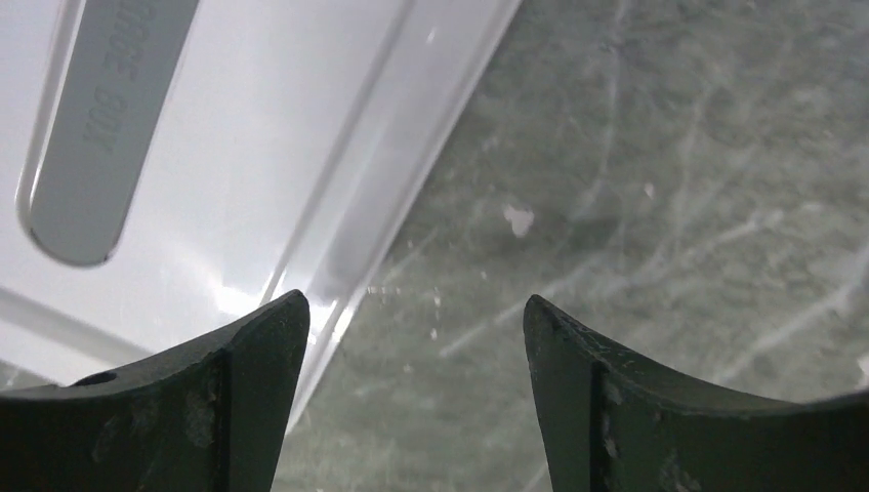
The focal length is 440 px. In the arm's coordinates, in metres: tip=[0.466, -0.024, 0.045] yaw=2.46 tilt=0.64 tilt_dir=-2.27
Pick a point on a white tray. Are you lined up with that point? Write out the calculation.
White tray: at (321, 87)
Where the gripper would land, going straight down: (418, 268)
Offset right in the image: about -0.033 m
Offset up in the image: about 0.071 m
Image right, in the arm's axes = (cos(yaw), sin(yaw)) = (cos(2.46), sin(2.46)) = (-0.777, 0.630)
Image up, in the arm's axes = (-sin(yaw), cos(yaw)) = (-0.630, -0.777)
Move = offset right * image right + offset up * image up = -0.033 * (-0.777, 0.630) + 0.071 * (-0.630, -0.777) = (-0.019, -0.076) m
Goal = tip + move = (0.466, -0.024) + (-0.019, -0.076) = (0.447, -0.100) m
Distance to move = sqrt((-0.019)^2 + (-0.076)^2) = 0.078 m
Lined up (within 0.02 m)? 0.078 >= 0.02, so no
